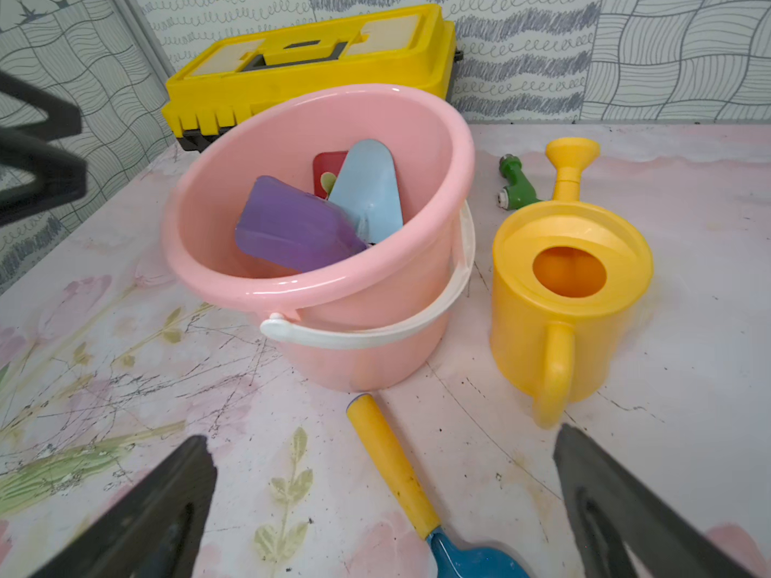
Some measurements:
From this vantage point, how far off is the purple scoop? Tell me briefly. Around 27.5 centimeters.
From the camera, how far is the yellow watering can? Tell me briefly. About 24.6 centimeters.
Looking at this frame, how far are the fingertips from the pink bucket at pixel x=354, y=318? Tell me briefly. 11.6 centimeters away.
Is the yellow watering can positioned to the left or right of the gripper in this frame? Tell me briefly. From what I can see, right.
Q: lateral offset of the purple scoop from the end effector's fingertips. Tell me briefly. 6.5 centimeters to the left.
